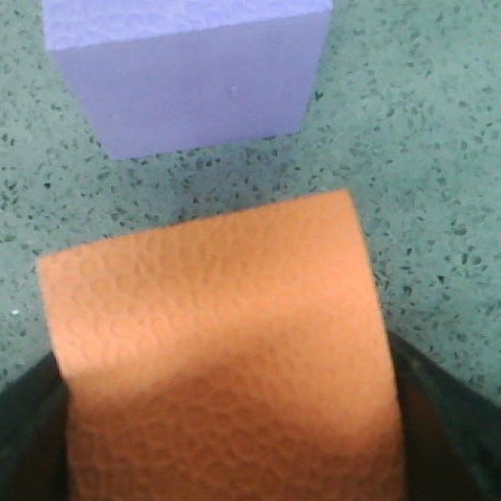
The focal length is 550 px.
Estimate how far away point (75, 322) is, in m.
0.095
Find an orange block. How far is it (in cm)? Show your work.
Pixel: (221, 346)
Edge pixels: (70, 401), (390, 358)
Span in the image = √((390 − 70)² + (401 − 358)²) = 323 px
True span ≈ 5.5 cm
Depth = focal length × true span ÷ span in the image = 550 × 5.5 ÷ 323 = 9.4 cm
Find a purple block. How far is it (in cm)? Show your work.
Pixel: (168, 75)
Edge pixels: (65, 79), (313, 79)
Span in the image = 313 − 65 = 248 px
True span ≈ 6.0 cm
Depth = focal length × true span ÷ span in the image = 550 × 6.0 ÷ 248 = 13.3 cm
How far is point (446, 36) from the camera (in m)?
0.180
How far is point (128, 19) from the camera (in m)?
0.114
